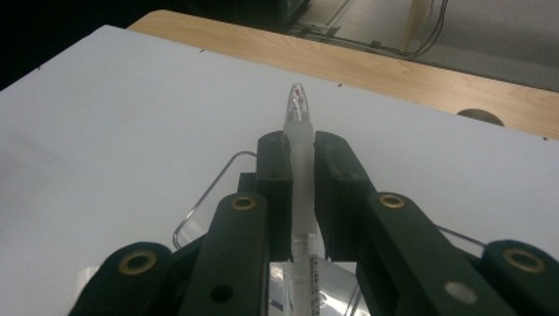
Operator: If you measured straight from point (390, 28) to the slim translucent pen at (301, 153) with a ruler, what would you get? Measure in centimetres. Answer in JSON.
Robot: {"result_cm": 185.7}
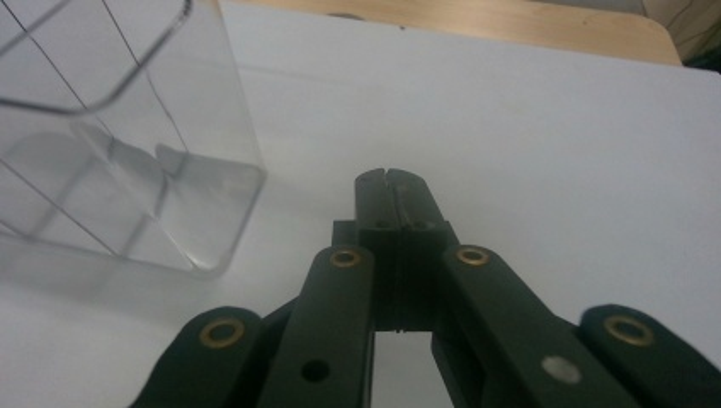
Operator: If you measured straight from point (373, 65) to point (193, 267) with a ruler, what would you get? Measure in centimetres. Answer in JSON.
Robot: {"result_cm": 15.7}
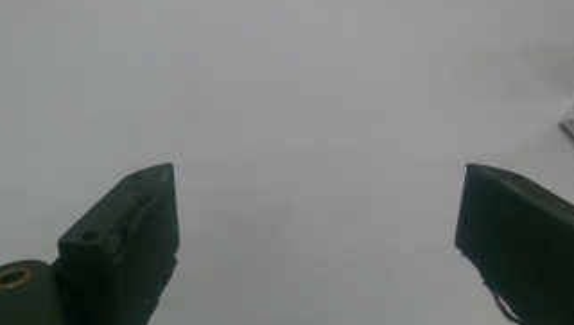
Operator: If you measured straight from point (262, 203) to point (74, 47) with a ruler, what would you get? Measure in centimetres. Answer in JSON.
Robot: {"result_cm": 16.8}
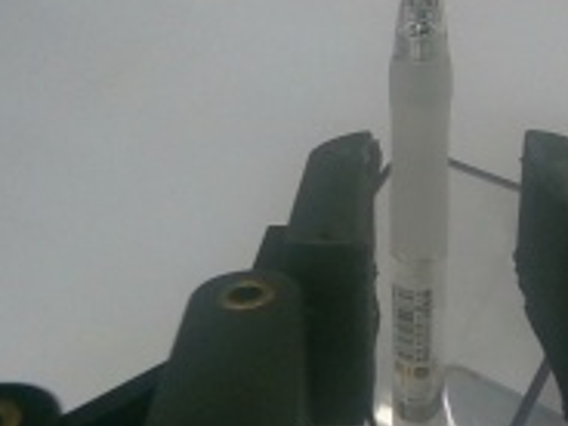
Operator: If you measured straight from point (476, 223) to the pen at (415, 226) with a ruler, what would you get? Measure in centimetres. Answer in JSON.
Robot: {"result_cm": 11.8}
